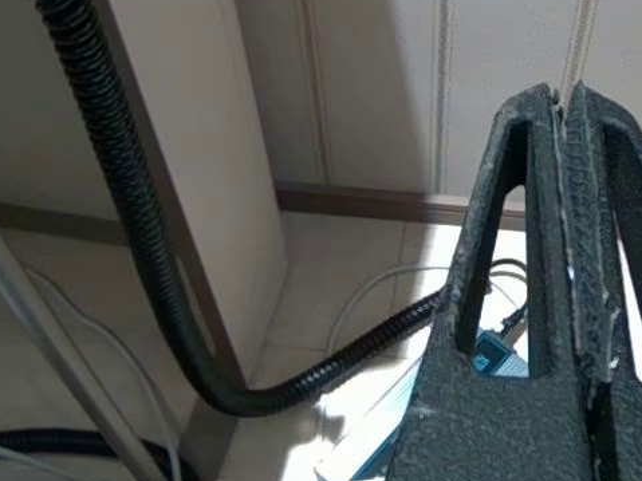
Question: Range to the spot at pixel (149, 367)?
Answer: Approx. 96 centimeters.

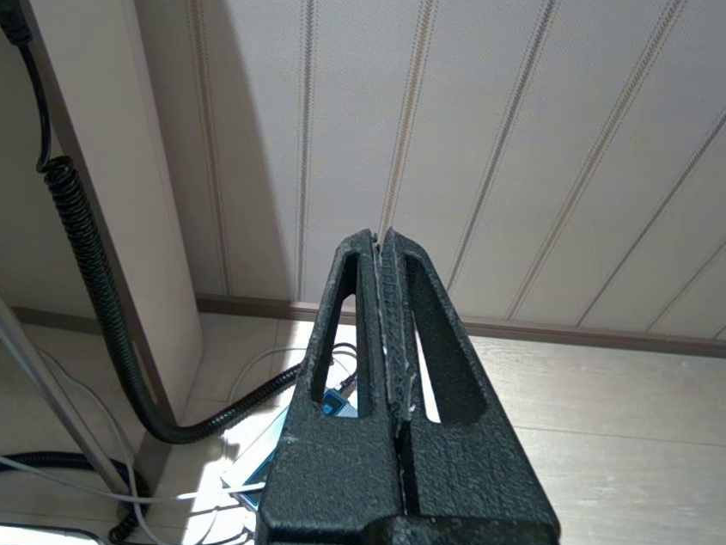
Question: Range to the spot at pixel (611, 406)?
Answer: Approx. 94 centimeters.

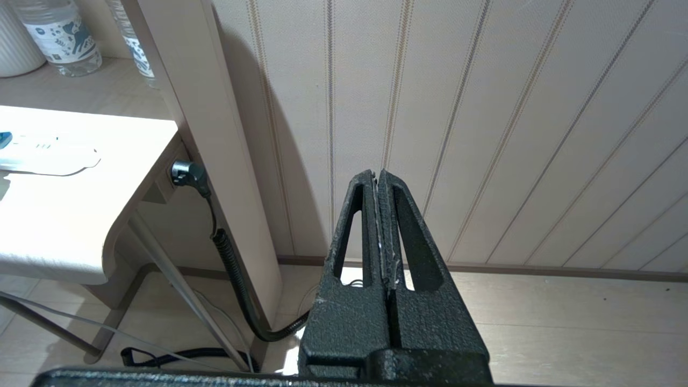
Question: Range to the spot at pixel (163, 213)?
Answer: Approx. 94 centimeters.

